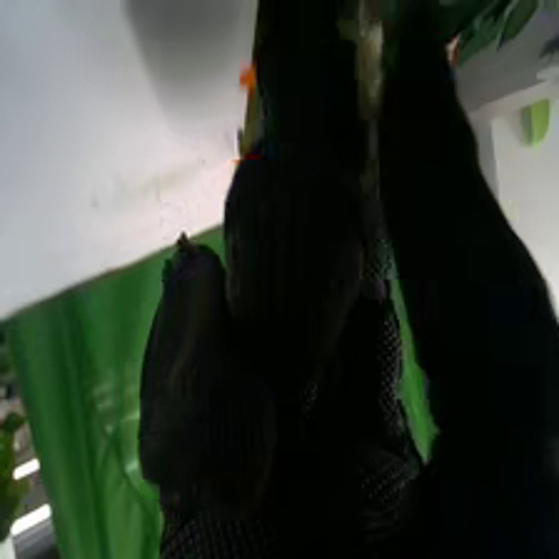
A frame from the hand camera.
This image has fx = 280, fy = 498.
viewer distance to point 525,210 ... 2.325 meters
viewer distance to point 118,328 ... 1.289 meters
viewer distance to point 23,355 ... 1.171 meters
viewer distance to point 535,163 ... 2.288 meters
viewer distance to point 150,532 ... 1.290 meters
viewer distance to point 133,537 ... 1.279 meters
